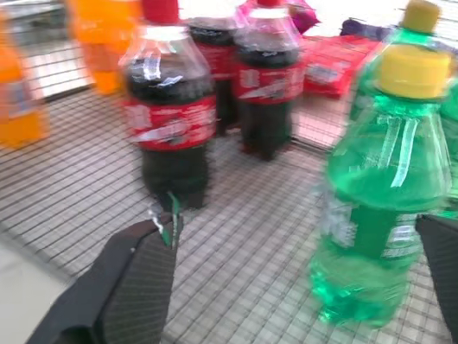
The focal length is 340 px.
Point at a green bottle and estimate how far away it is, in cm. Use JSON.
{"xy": [384, 191], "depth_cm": 15.8}
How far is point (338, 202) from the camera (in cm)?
17.3
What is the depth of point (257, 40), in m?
0.29
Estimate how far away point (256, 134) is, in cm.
33.8
